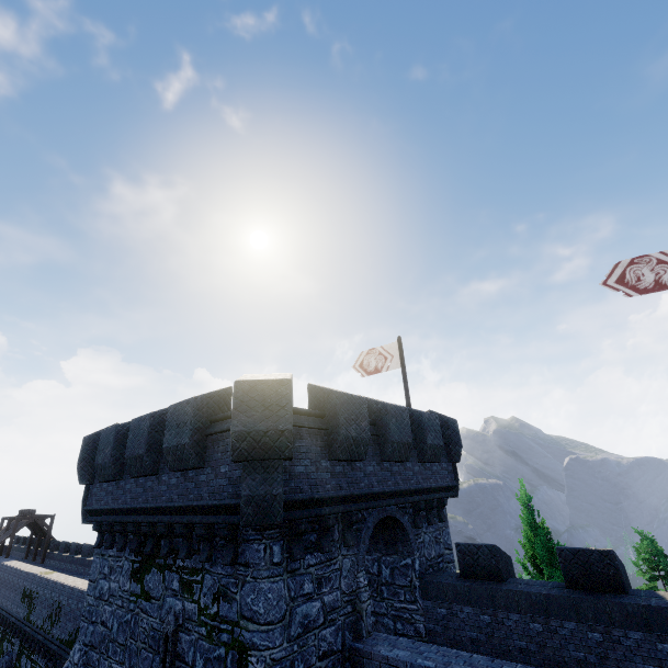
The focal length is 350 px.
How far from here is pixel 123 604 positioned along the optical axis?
10.7 metres

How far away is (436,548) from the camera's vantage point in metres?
13.0

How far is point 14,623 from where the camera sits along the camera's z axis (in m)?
23.8

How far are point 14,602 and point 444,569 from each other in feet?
100

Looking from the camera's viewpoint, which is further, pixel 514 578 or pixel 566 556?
pixel 514 578

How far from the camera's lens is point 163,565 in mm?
9887

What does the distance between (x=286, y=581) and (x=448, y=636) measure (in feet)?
20.5

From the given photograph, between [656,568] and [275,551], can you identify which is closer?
[275,551]

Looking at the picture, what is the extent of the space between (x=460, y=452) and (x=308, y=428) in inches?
351

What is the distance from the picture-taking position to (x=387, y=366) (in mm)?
17574

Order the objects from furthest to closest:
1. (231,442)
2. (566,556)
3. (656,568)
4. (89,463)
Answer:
1. (656,568)
2. (89,463)
3. (566,556)
4. (231,442)

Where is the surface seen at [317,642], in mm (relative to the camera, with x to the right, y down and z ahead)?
(-371, 7134, 8002)

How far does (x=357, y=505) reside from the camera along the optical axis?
983 centimetres

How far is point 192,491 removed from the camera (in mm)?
9147

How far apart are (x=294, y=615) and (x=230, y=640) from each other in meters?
1.40

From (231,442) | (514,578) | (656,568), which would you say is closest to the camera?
(231,442)

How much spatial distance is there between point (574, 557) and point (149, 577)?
39.3 feet

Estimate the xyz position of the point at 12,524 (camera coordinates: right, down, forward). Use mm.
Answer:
(-32682, 19817, 35829)

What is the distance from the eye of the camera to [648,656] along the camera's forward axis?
7.85 m

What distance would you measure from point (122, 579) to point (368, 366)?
12.6 meters

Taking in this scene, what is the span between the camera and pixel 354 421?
9926mm

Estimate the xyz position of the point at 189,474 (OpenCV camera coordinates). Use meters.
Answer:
(-3.90, 3.89, 9.47)

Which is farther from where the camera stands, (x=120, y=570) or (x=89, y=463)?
(x=89, y=463)
